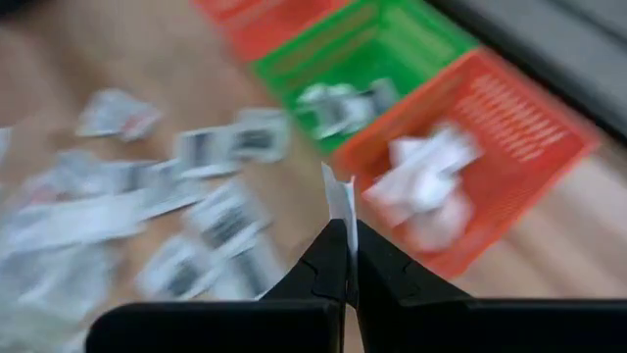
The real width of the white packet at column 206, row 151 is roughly 5cm.
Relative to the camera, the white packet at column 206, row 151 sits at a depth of 30cm.
